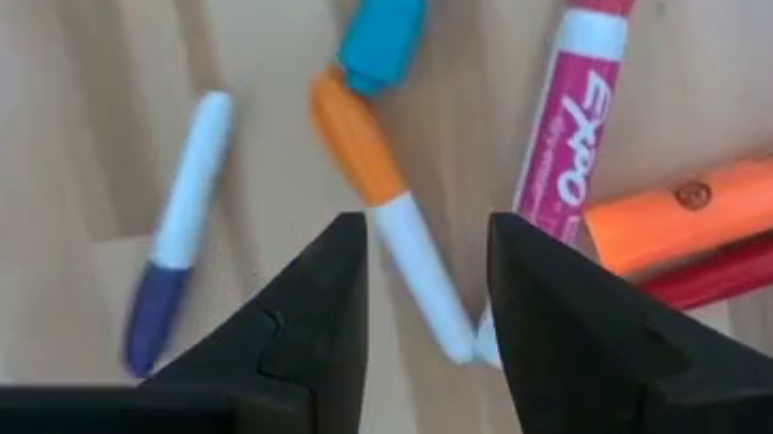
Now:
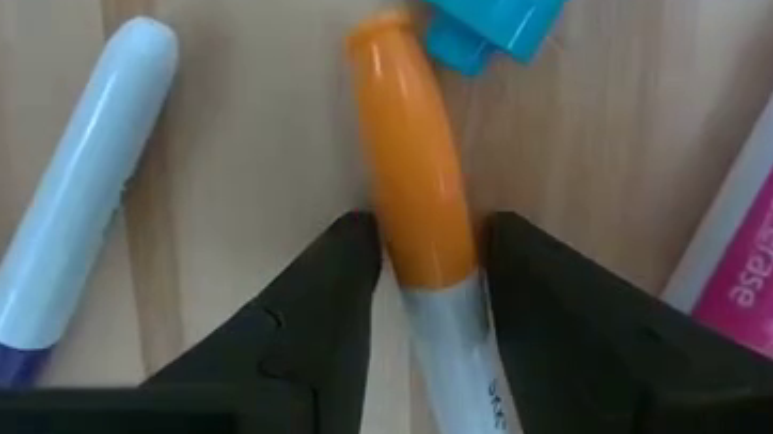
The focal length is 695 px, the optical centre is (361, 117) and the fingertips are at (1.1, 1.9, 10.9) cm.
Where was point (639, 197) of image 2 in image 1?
[496, 144]
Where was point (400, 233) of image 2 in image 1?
[355, 181]
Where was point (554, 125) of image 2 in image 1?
[437, 111]
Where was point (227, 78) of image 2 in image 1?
[258, 117]
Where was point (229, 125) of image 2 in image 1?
[264, 139]
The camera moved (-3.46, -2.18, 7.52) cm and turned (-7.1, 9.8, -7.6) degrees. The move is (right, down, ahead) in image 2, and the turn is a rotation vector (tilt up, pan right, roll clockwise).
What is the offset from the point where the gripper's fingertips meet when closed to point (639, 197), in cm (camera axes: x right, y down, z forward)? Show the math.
Match in image 1: (496, 144)
Lens distortion: small
With the camera's turn undone = (496, 144) rotated by (7.1, -9.8, 7.6) degrees = (377, 68)
Disparity in x = 377 - 639 = -262 px
Pixels from centre = 377 - 361 = 16 px
Depth = (focal length * move right - pixels from centre * move ahead) / disparity = (695 * (-3.46) - 16 * 7.52) / (-262) = (-2404.7 - 120.32) / (-262) = -2525.02 / (-262) = 9.6 cm
Right of the camera = (x - centre x) * depth / focal length = (639 - 361) * 9.6 / 695 = 3.8 cm
Down from the camera = (y - centre y) * depth / focal length = (197 - 117) * 9.6 / 695 = 1.1 cm
Offset = (right, down, depth) - fingertips = (3.8, 1.1, 9.6) - (1.1, 1.9, 10.9) = (2.7, -0.8, -1.3) cm
Between the fingers? maybe
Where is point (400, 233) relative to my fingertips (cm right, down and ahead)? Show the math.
Match in image 1: (355, 181)
Lens distortion: small
With the camera's turn undone = (355, 181) rotated by (7.1, -9.8, 7.6) degrees = (232, 86)
Disparity in x = 232 - 400 = -168 px
Pixels from centre = 232 - 361 = -129 px
Depth = (focal length * move right - pixels from centre * move ahead) / disparity = (695 * (-3.46) - (-129) * 7.52) / (-168) = (-2404.7 - (-970.08)) / (-168) = -1434.62 / (-168) = 8.5 cm
Right of the camera = (x - centre x) * depth / focal length = (400 - 361) * 8.5 / 695 = 0.5 cm
Down from the camera = (y - centre y) * depth / focal length = (233 - 117) * 8.5 / 695 = 1.4 cm
Offset = (right, down, depth) - fingertips = (0.5, 1.4, 8.5) - (1.1, 1.9, 10.9) = (-0.6, -0.5, -2.4) cm
Between the fingers? maybe
